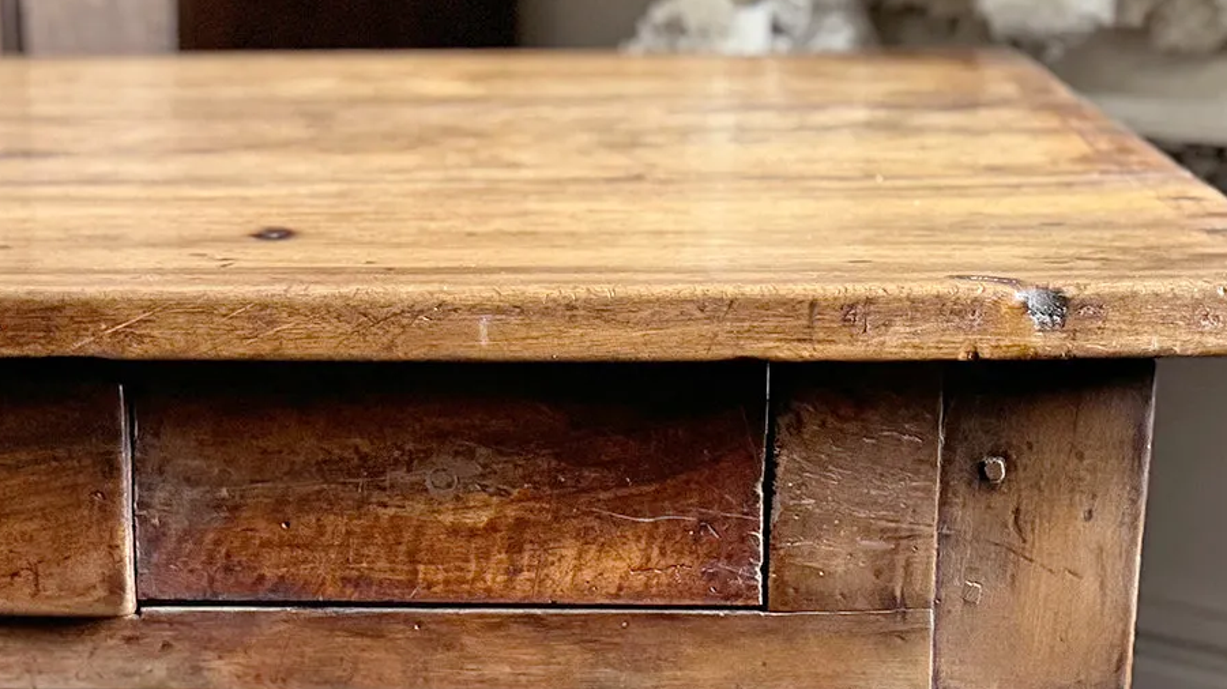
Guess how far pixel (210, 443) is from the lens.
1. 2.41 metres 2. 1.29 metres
2.

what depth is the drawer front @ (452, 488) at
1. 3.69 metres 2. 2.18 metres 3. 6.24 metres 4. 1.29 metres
4.

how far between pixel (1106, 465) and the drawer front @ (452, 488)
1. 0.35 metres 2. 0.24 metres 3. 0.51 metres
2.

